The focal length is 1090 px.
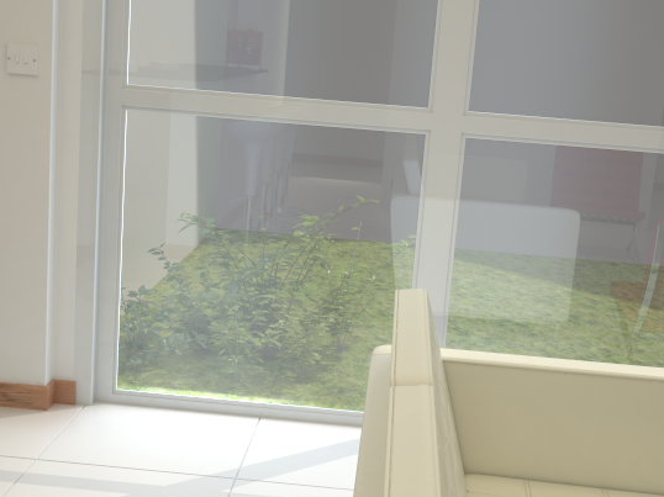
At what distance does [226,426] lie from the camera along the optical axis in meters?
4.24

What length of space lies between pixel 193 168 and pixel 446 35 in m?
1.08

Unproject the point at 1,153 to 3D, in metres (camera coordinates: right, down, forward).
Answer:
(-1.24, -0.36, 4.10)

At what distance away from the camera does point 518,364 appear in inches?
107

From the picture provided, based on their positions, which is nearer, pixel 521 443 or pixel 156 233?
pixel 521 443

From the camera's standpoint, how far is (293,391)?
14.3ft

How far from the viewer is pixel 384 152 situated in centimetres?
416

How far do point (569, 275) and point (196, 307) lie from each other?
146 cm

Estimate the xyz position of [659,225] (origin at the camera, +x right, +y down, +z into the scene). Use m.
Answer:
(1.24, -0.09, 4.14)

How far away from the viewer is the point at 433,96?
13.5ft

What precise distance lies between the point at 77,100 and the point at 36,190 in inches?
14.7

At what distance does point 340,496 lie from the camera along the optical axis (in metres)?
3.66

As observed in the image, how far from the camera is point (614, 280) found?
13.7ft

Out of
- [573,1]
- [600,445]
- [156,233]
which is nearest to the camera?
[600,445]

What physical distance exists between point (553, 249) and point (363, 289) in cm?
75

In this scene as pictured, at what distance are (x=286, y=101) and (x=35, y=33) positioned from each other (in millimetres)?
951

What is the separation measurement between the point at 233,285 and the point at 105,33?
107cm

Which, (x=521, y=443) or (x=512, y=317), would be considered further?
(x=512, y=317)

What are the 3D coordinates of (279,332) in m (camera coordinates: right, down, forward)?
(-0.21, 0.33, 4.32)

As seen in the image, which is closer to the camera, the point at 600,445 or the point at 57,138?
the point at 600,445

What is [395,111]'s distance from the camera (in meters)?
4.12

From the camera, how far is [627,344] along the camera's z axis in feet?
13.9

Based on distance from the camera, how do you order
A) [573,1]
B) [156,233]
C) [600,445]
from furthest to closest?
1. [156,233]
2. [573,1]
3. [600,445]
